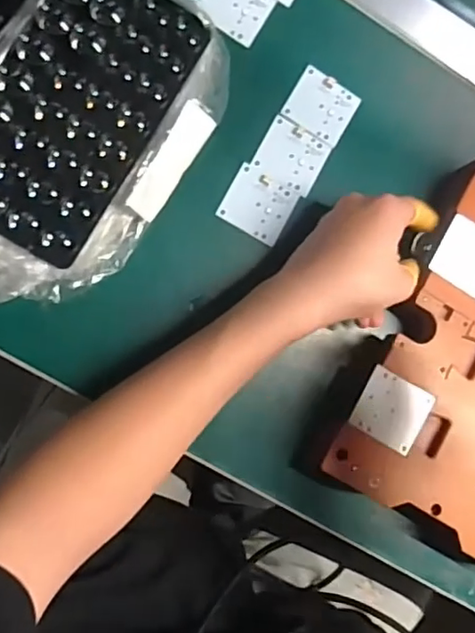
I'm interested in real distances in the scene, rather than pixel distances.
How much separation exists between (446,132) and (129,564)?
1.325ft

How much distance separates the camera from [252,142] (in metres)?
0.403

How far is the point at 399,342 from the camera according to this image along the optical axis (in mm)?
386

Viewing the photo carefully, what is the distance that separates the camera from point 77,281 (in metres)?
0.376

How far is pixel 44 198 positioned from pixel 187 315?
0.394ft

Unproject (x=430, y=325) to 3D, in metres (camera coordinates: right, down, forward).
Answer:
(0.132, 0.005, 0.392)

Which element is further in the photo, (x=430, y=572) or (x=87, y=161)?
(x=430, y=572)

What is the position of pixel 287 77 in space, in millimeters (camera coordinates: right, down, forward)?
(36, -176, 411)

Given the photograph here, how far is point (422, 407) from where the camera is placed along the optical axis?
1.263ft

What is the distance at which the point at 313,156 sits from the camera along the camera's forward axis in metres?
0.412

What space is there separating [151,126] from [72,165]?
0.192 feet

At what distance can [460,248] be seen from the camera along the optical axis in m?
0.397

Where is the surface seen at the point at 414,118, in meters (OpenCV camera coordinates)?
(0.133, -0.150, 0.426)

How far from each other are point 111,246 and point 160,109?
0.097 m

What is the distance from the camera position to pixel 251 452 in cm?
39.3

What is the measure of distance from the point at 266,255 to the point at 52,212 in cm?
14.8

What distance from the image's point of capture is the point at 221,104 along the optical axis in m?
0.385

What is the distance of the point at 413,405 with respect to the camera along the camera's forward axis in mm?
384
